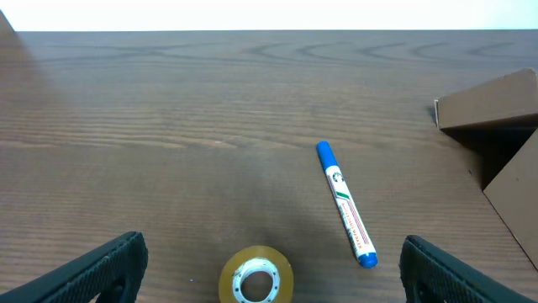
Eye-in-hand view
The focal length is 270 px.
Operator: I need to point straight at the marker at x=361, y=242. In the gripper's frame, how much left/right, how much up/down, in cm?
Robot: To center the marker at x=361, y=242 on the tool axis, the gripper moves 7.6 cm to the right and 9.5 cm down.
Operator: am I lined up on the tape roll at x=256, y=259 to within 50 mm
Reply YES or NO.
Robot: NO
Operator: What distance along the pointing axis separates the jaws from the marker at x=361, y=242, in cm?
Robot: 10.0 cm along the approach axis.
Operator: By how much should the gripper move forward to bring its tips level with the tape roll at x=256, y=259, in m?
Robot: 0.085 m more.
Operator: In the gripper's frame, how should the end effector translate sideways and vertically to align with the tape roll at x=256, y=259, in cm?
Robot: You'd move 1.1 cm to the left and 9.9 cm down.
